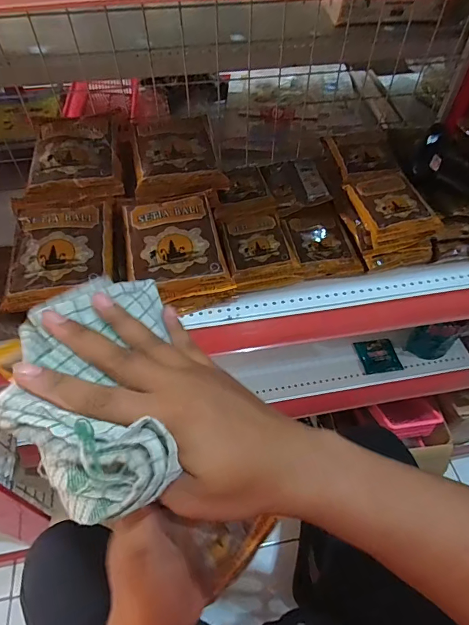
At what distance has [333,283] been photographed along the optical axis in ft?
1.833

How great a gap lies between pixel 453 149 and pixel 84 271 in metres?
0.591

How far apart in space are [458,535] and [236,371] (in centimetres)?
51.8

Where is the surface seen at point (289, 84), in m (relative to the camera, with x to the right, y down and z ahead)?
(0.130, -0.535, 0.941)

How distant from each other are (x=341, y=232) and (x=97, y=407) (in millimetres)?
471

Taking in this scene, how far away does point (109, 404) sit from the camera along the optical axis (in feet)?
0.748

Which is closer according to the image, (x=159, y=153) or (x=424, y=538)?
(x=424, y=538)

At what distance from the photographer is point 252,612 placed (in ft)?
3.076

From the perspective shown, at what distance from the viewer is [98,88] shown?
0.918 m

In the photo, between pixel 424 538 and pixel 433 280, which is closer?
pixel 424 538

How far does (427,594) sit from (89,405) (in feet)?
0.880

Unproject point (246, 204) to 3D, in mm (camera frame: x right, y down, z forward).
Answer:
(18, -164, 610)

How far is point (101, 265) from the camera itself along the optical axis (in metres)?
0.511

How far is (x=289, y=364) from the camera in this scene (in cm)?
78.0

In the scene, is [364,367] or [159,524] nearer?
[159,524]

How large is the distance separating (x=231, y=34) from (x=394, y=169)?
1.013 ft

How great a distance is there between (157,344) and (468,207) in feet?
1.649

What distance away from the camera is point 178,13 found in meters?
0.554

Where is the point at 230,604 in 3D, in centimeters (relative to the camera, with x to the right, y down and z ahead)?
(-1.0, 68.4, 93.8)

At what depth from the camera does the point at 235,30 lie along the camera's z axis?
0.584 metres

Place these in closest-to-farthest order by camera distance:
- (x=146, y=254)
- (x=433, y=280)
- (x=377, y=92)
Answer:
(x=146, y=254)
(x=433, y=280)
(x=377, y=92)

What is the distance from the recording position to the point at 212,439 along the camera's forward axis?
0.232m

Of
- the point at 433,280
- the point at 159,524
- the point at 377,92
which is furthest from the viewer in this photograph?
the point at 377,92
